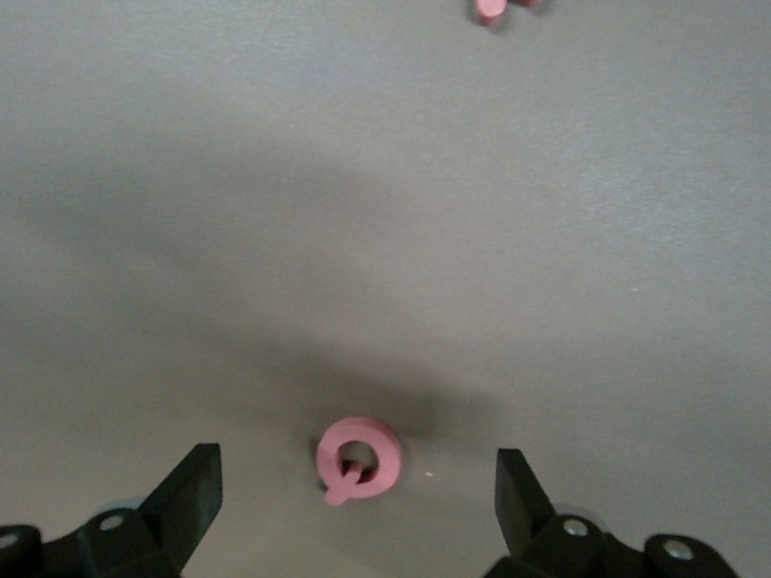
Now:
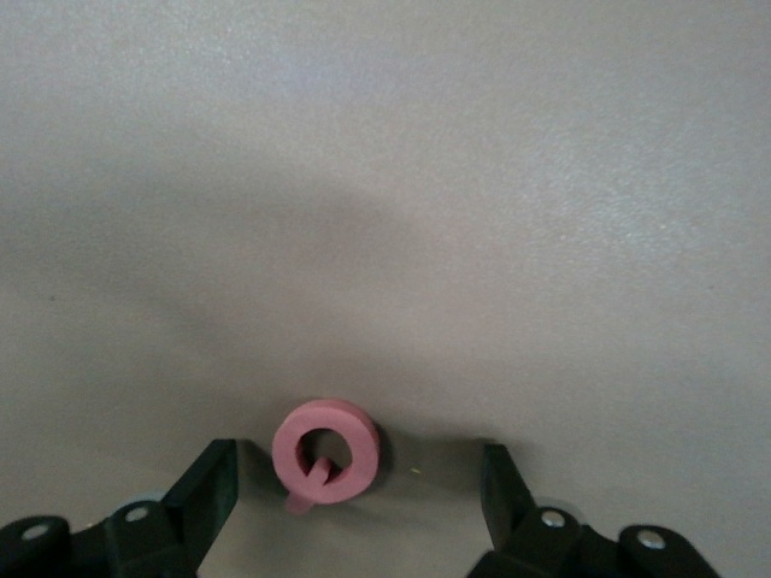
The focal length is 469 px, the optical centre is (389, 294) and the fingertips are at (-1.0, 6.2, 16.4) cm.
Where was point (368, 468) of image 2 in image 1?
[392, 471]
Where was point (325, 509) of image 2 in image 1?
[358, 502]
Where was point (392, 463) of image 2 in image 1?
[411, 466]
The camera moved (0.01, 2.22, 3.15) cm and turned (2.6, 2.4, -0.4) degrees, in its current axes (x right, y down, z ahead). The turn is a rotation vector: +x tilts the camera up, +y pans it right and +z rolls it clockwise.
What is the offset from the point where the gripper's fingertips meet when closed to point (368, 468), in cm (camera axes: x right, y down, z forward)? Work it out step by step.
Same point in image 1: (392, 471)
Lens distortion: small
Without the rotation = (392, 471) rotated by (-2.6, -2.4, 0.4) degrees = (371, 496)
Parallax in y = 496 - 468 = 28 px
Pixels from centre = 496 - 294 = 202 px
Depth = (focal length · move down - pixels from centre · move ahead) / parallax = (469 · 2.22 - 202 · 3.15) / 28 = (1041.18 - 636.3) / 28 = 404.88 / 28 = 14.5 cm
Right of the camera = (x - centre x) · depth / focal length = (368 - 389) · 14.5 / 469 = -0.6 cm
Down from the camera = (y - centre y) · depth / focal length = (468 - 294) · 14.5 / 469 = 5.4 cm
From the fingertips = (right, down, depth) - fingertips = (-0.6, 5.4, 14.5) - (-1.0, 6.2, 16.4) = (0.4, -0.8, -1.9) cm
Is that point where the fingertips would close? yes
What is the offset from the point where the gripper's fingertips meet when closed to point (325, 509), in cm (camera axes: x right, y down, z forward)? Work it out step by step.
Same point in image 1: (358, 502)
Lens distortion: small
Without the rotation = (358, 502) rotated by (-2.6, -2.4, 0.4) degrees = (336, 529)
Parallax in y = 529 - 509 = 20 px
Pixels from centre = 529 - 294 = 235 px
Depth = (focal length · move down - pixels from centre · move ahead) / parallax = (469 · 2.22 - 235 · 3.15) / 20 = (1041.18 - 740.25) / 20 = 300.93 / 20 = 15.0 cm
Right of the camera = (x - centre x) · depth / focal length = (325 - 389) · 15.0 / 469 = -2.0 cm
Down from the camera = (y - centre y) · depth / focal length = (509 - 294) · 15.0 / 469 = 6.9 cm
From the fingertips = (right, down, depth) - fingertips = (-2.0, 6.9, 15.0) - (-1.0, 6.2, 16.4) = (-1.0, 0.7, -1.4) cm
Is that point where the fingertips would close? yes
